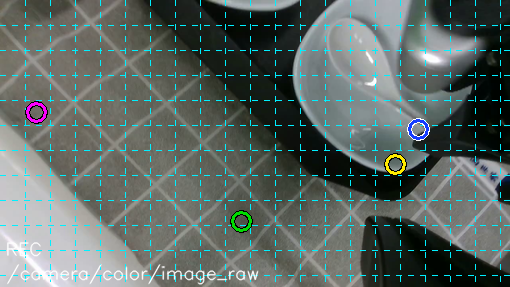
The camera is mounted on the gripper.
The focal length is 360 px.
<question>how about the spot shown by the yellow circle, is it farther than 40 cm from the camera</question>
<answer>No.</answer>
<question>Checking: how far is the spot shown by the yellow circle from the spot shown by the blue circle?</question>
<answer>3.9 cm.</answer>
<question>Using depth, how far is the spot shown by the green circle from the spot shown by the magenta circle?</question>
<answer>15.7 cm.</answer>
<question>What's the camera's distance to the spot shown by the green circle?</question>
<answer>26.1 cm.</answer>
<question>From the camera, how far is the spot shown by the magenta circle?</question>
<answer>24.0 cm.</answer>
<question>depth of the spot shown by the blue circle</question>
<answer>27.1 cm.</answer>
